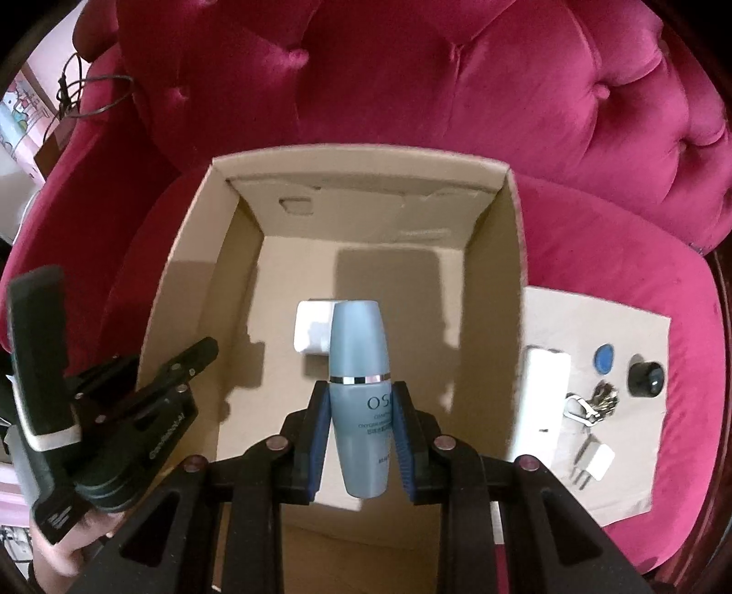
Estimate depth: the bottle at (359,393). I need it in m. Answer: 0.106 meters
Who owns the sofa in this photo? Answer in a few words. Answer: The photo can't tell that.
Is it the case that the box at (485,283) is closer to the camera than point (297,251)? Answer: yes
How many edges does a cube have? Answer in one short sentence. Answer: A cube has twelve edges.
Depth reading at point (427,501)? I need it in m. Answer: 0.063 meters
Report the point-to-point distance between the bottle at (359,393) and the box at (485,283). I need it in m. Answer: 0.127 meters
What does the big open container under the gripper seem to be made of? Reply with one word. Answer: Cardboard
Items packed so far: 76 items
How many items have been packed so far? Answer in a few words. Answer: 76 items
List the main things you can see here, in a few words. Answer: Bottle, open box, gripper, sofa, paper sheet, plug adapter, keys
